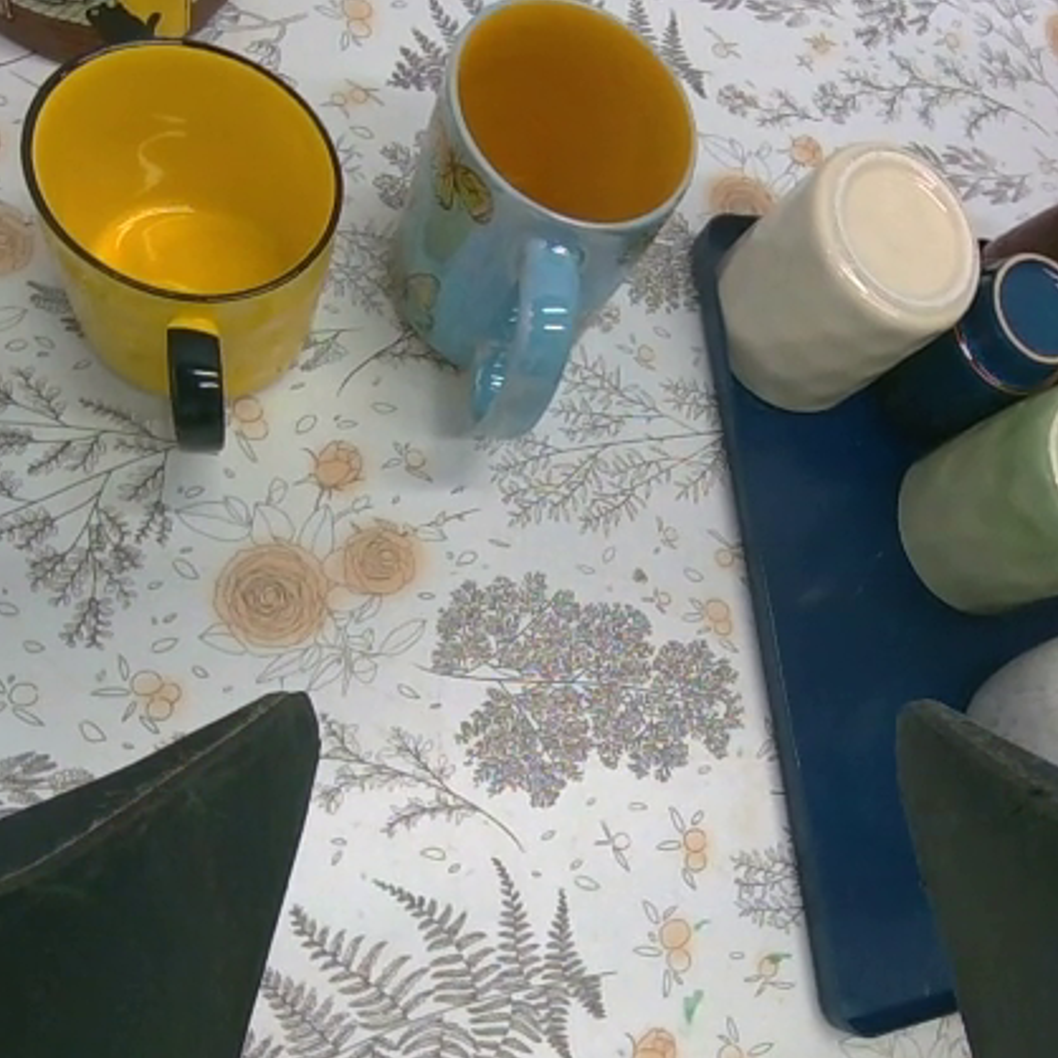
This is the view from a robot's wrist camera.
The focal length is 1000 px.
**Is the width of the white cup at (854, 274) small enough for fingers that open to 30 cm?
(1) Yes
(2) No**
1

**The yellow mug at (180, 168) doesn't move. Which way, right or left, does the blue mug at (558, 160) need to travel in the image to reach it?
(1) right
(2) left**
2

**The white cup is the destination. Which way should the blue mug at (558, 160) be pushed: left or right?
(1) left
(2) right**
2

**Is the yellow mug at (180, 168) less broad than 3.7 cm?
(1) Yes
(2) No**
2

